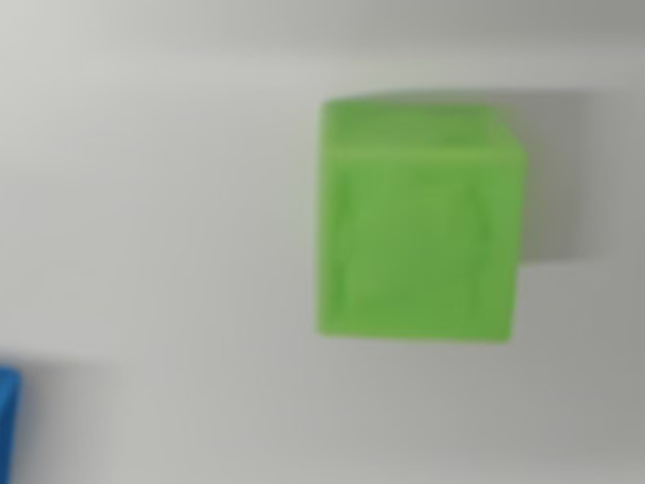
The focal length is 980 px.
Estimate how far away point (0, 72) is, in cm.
30.1
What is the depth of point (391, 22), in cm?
29.5
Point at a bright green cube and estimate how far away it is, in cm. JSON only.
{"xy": [422, 181], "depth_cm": 26.2}
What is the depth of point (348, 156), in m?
0.261
